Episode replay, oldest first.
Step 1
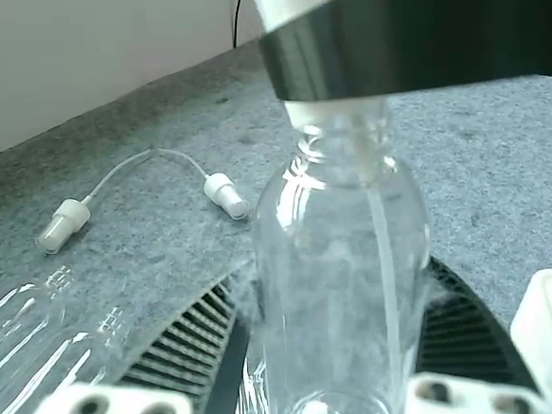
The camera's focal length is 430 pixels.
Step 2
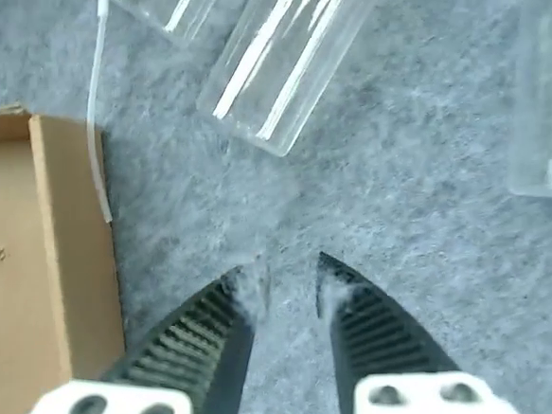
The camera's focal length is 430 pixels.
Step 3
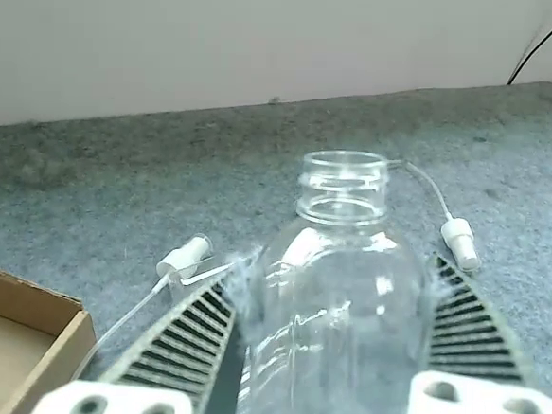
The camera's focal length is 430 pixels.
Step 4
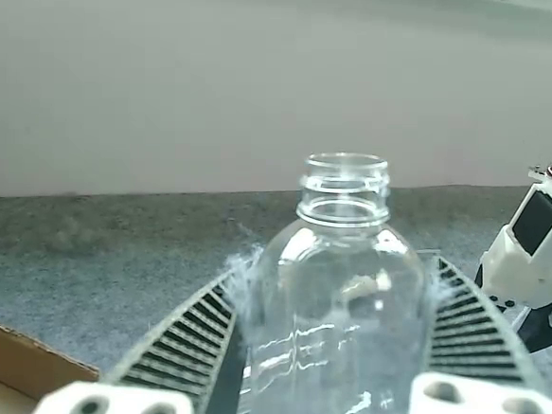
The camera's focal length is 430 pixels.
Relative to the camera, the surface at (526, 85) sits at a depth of 539 millimetres.
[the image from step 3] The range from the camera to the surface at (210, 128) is 459 millimetres.
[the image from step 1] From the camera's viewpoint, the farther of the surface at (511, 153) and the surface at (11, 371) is the surface at (511, 153).
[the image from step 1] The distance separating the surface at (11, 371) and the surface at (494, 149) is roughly 410 millimetres.
